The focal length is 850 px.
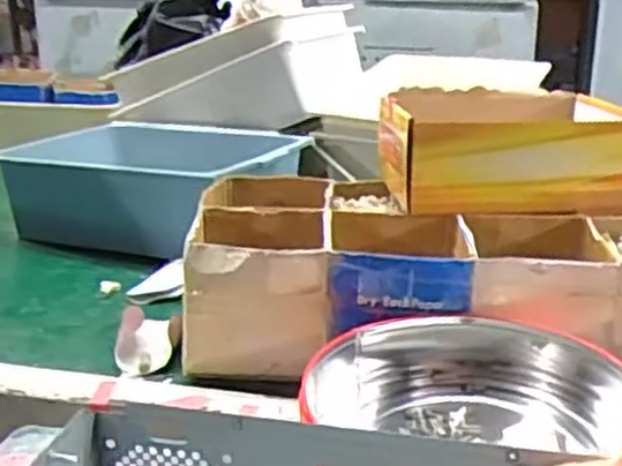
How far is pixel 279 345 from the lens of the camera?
731 mm

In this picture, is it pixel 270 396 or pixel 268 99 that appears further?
pixel 268 99

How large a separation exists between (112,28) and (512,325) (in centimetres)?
141.3

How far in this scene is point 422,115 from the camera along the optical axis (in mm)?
901

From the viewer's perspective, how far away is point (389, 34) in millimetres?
1639

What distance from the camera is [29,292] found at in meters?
0.968

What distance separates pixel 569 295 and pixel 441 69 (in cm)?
78.0

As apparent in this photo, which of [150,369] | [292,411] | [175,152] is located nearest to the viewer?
[292,411]

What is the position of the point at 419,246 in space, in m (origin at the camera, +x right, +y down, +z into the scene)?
(0.109, 0.013, 0.852)

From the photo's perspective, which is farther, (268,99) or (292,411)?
(268,99)

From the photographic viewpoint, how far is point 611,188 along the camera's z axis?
0.823 meters

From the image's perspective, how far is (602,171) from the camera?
82.3 centimetres

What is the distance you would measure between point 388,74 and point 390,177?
471 millimetres

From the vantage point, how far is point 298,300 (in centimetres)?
71.8

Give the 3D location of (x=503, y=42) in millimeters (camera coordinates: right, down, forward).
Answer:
(377, -373, 1660)

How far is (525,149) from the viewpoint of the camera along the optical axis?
80.8cm

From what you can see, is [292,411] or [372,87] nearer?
[292,411]

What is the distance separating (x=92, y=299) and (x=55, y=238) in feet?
0.672

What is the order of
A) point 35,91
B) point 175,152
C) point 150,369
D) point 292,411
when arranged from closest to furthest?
1. point 292,411
2. point 150,369
3. point 175,152
4. point 35,91

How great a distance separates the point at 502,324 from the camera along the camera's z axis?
28.05 inches

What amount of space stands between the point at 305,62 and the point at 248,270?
0.599 metres

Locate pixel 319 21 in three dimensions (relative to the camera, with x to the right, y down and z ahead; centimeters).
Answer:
(1.2, -32.4, 130.6)

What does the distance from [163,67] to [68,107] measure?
0.309m
